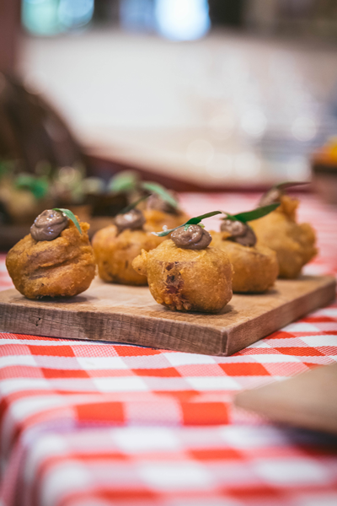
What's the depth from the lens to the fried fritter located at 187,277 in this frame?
Its depth is about 469 millimetres.

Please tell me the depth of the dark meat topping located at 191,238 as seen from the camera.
The depth is 477 millimetres.

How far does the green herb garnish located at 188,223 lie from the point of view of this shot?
About 486 millimetres.

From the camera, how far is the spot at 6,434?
Depth: 379 millimetres.

